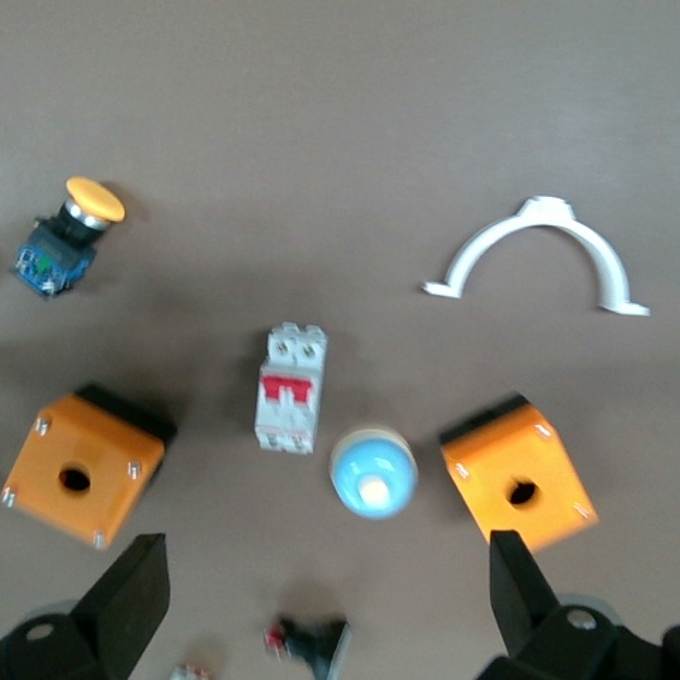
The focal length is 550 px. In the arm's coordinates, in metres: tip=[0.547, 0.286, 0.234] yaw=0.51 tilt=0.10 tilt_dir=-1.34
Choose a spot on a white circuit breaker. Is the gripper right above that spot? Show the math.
White circuit breaker: at (291, 386)
Going straight down, the gripper lands at: (355, 353)
Error right in the picture ≈ -0.038 m
Error up in the picture ≈ -0.004 m
Picture right, in the arm's axes = (cos(yaw), sin(yaw)) = (cos(0.51), sin(0.51)) = (0.873, 0.488)
Picture up, in the arm's axes = (-sin(yaw), cos(yaw)) = (-0.488, 0.873)
Move = error right * picture right + error up * picture up = -0.038 * (0.873, 0.488) + (-0.004) * (-0.488, 0.873) = (-0.031, -0.022) m
New position = tip + move = (0.547, 0.286) + (-0.031, -0.022) = (0.516, 0.264) m
Length of the move = sqrt((-0.031)^2 + (-0.022)^2) = 0.038 m
Lined up (within 0.02 m)? 0.038 >= 0.02, so no
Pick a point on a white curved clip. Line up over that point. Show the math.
White curved clip: at (541, 211)
Going straight down, the gripper lands at: (355, 353)
Error right in the picture ≈ 0.127 m
Error up in the picture ≈ 0.101 m
Picture right, in the arm's axes = (cos(yaw), sin(yaw)) = (cos(0.51), sin(0.51)) = (0.873, 0.488)
Picture up, in the arm's axes = (-sin(yaw), cos(yaw)) = (-0.488, 0.873)
Move = error right * picture right + error up * picture up = 0.127 * (0.873, 0.488) + 0.101 * (-0.488, 0.873) = (0.062, 0.150) m
New position = tip + move = (0.547, 0.286) + (0.062, 0.150) = (0.609, 0.436) m
Length of the move = sqrt(0.062^2 + 0.150^2) = 0.162 m
Lined up before the move (within 0.02 m)? 0.162 >= 0.02, so no
